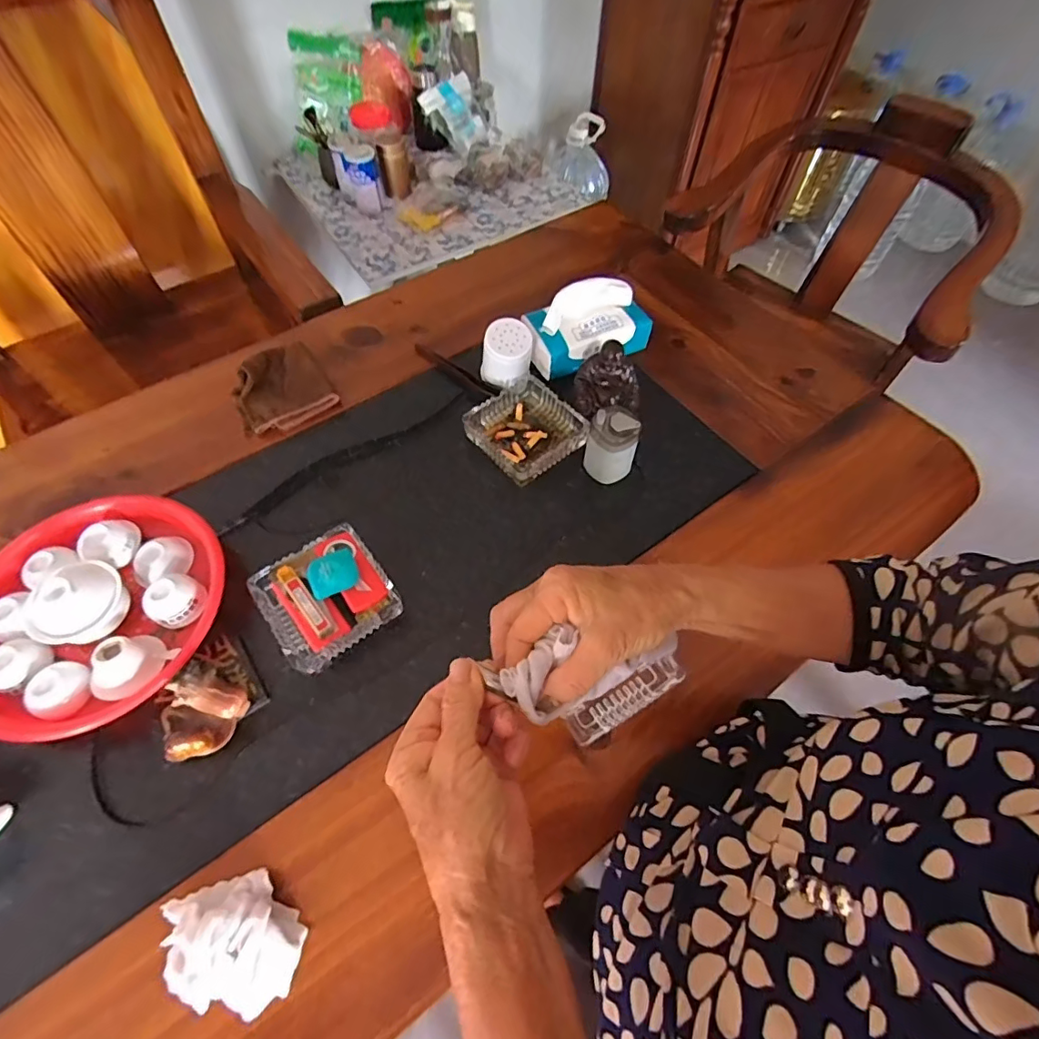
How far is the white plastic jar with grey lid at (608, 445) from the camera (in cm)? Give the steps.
Edges: (621, 407), (603, 485)
Actual size ≈ 9.7 cm
Apparent size = √((621 - 603)² + (485 - 407)²) = 80 px
Focal length ≈ 530 px
Distance = focal length · actual size / apparent size = 530 · 9.7 / 80 = 64.3 cm
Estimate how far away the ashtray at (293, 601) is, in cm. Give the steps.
Edges: (273, 636), (382, 567)
Actual size ≈ 13.6 cm
Apparent size = √((382 - 273)² + (636 - 567)²) = 129 px
Distance = focal length · actual size / apparent size = 530 · 13.6 / 129 = 55.9 cm
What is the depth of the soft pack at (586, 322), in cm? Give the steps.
Edges: (531, 358), (652, 320)
Actual size ≈ 17.5 cm
Apparent size = √((652 - 531)² + (358 - 320)²) = 127 px
Distance = focal length · actual size / apparent size = 530 · 17.5 / 127 = 73.0 cm
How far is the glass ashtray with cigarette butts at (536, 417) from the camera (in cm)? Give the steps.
Edges: (492, 397), (560, 462)
Actual size ≈ 12.3 cm
Apparent size = √((560 - 492)² + (462 - 397)²) = 94 px
Distance = focal length · actual size / apparent size = 530 · 12.3 / 94 = 69.4 cm
